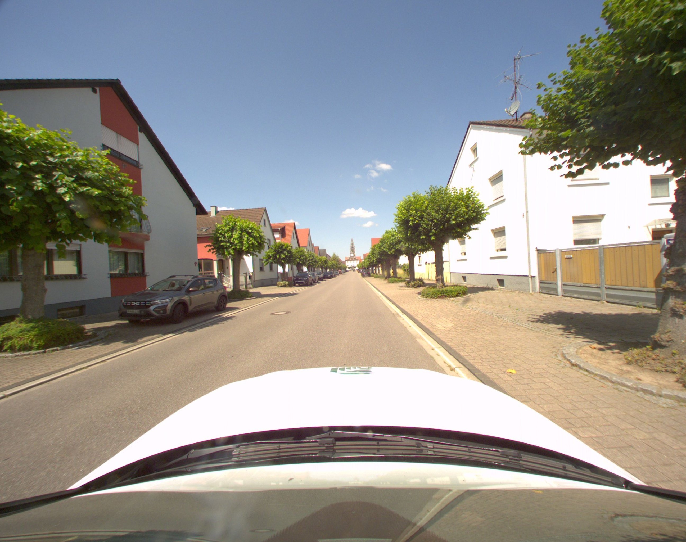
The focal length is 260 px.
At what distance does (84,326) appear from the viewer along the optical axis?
6.59m

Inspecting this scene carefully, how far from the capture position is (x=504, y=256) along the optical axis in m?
12.6

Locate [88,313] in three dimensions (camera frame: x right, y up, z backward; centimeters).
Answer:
(-1043, -174, -1031)

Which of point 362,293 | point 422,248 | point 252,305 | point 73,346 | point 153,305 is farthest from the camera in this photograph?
point 422,248

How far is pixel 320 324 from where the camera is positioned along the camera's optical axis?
23.6 ft

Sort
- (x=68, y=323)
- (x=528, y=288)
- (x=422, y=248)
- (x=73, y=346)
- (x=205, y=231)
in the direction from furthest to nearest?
(x=205, y=231)
(x=422, y=248)
(x=528, y=288)
(x=68, y=323)
(x=73, y=346)

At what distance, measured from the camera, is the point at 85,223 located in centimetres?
658

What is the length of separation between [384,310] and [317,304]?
140 inches

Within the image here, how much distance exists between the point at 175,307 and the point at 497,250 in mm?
14753

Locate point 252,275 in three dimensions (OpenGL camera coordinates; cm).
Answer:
(-1008, -62, -2722)

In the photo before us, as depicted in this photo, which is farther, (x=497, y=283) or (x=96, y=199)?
(x=497, y=283)

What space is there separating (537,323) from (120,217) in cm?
1125

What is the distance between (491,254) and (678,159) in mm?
11244

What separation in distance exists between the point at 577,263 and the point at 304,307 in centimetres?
988

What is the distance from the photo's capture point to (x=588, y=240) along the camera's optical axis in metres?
10.9

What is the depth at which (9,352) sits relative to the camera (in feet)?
17.5

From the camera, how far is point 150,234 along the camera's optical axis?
1366 cm

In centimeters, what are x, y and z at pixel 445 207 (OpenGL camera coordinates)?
(400, 250, -1054)

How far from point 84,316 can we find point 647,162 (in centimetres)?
1604

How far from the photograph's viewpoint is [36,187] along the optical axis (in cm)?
552

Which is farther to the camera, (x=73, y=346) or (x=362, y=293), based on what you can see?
(x=362, y=293)

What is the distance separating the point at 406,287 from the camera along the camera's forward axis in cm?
1848

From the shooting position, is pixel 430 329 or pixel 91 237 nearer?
pixel 430 329
